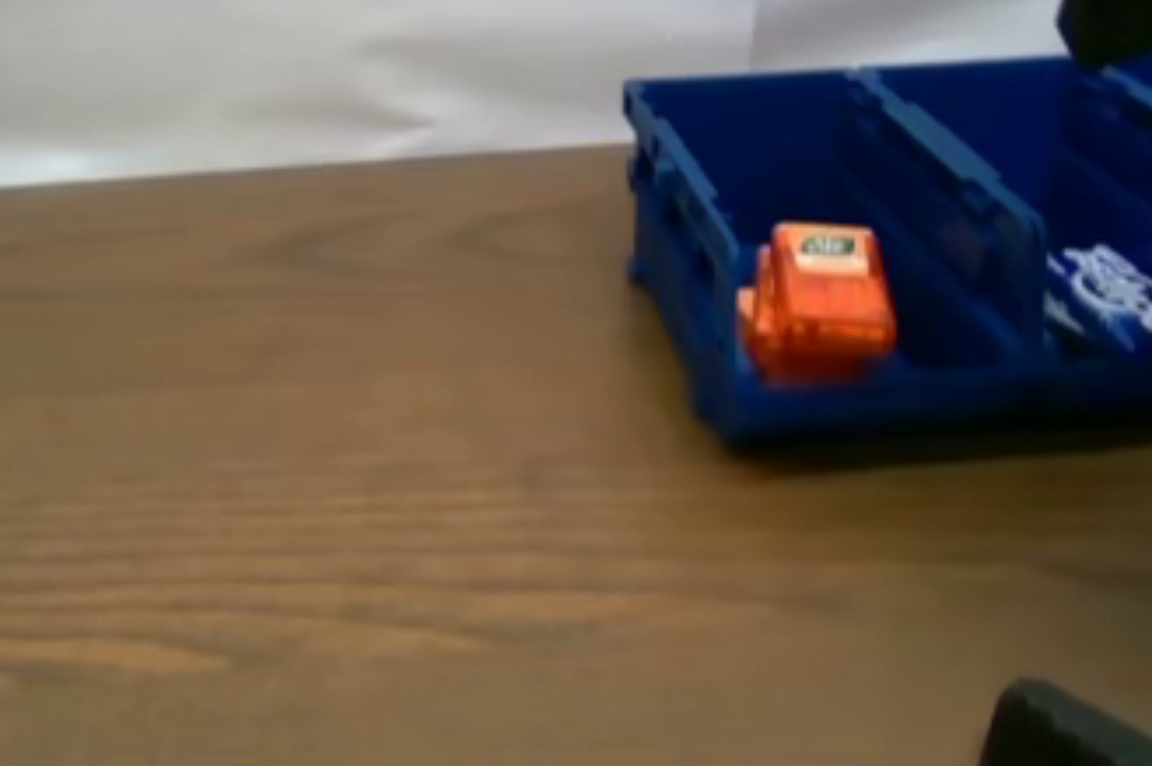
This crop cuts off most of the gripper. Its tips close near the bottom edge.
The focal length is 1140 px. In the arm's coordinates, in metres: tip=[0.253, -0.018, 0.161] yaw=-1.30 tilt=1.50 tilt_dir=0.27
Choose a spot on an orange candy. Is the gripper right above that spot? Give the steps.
Orange candy: at (824, 295)
Where the gripper would land: below the image
Offset right in the image ≈ 0.123 m
Offset up in the image ≈ 0.290 m
Image right, in the arm's axes = (cos(yaw), sin(yaw)) = (cos(-1.30), sin(-1.30)) = (0.267, -0.964)
Image up, in the arm's axes = (-sin(yaw), cos(yaw)) = (0.964, 0.267)
Move = offset right * image right + offset up * image up = 0.123 * (0.267, -0.964) + 0.290 * (0.964, 0.267) = (0.312, -0.041) m
Target = tip + move = (0.253, -0.018) + (0.312, -0.041) = (0.565, -0.059) m
Distance to move = sqrt(0.312^2 + (-0.041)^2) = 0.315 m
Lined up (within 0.02 m)? 0.315 >= 0.02, so no
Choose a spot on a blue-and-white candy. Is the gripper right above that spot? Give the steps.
Blue-and-white candy: at (1122, 295)
Where the gripper would land: below the image
Offset right in the image ≈ 0.242 m
Offset up in the image ≈ 0.318 m
Image right, in the arm's axes = (cos(yaw), sin(yaw)) = (cos(-1.30), sin(-1.30)) = (0.267, -0.964)
Image up, in the arm's axes = (-sin(yaw), cos(yaw)) = (0.964, 0.267)
Move = offset right * image right + offset up * image up = 0.242 * (0.267, -0.964) + 0.318 * (0.964, 0.267) = (0.371, -0.148) m
Target = tip + move = (0.253, -0.018) + (0.371, -0.148) = (0.624, -0.166) m
Distance to move = sqrt(0.371^2 + (-0.148)^2) = 0.399 m
Lined up (within 0.02 m)? 0.399 >= 0.02, so no
